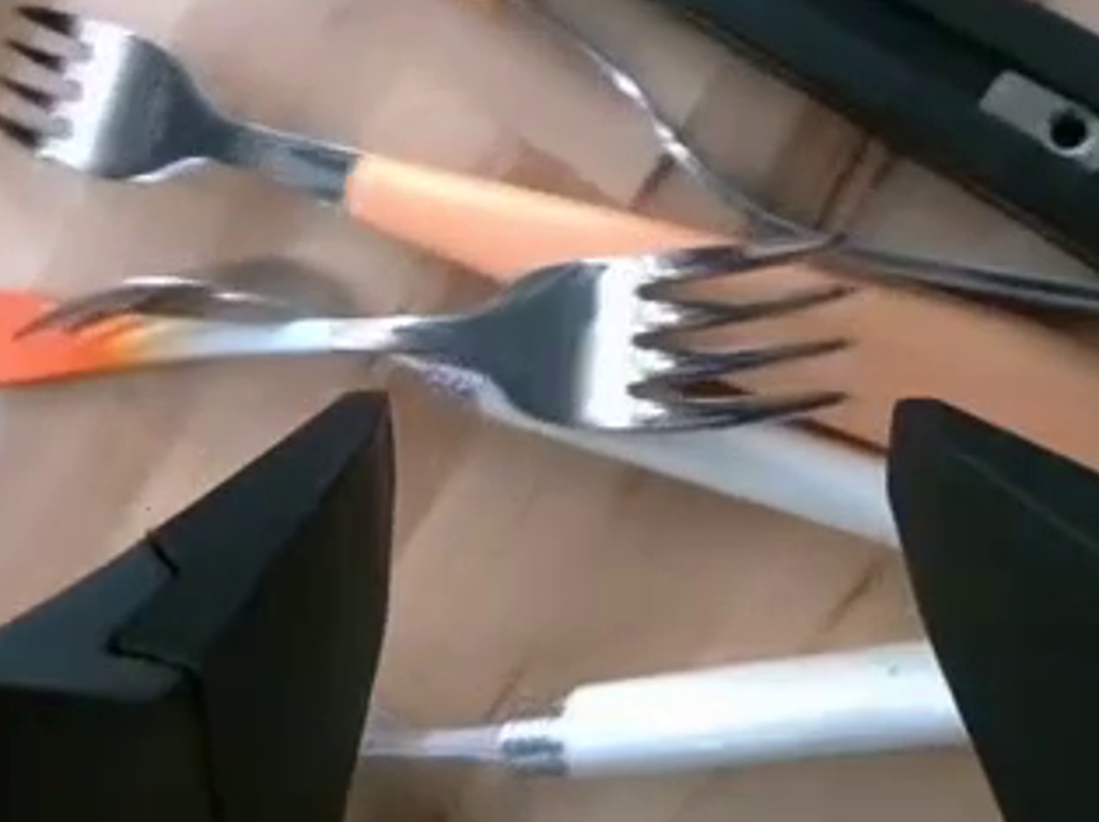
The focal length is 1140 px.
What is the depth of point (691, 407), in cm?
14.1
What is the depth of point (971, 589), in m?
0.090
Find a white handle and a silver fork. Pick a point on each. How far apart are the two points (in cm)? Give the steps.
White handle: pixel (754, 708), depth ≈ 14.0 cm
Silver fork: pixel (614, 351), depth ≈ 14.5 cm
Offset across the image ≈ 4.7 cm
Depth offset = 14.5 − 14.0 = 0.5 cm
Total distance = √(offset across the image² + depth offset²) = √(4.7² + 0.5²) = 4.7 cm
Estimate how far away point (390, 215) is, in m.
0.166
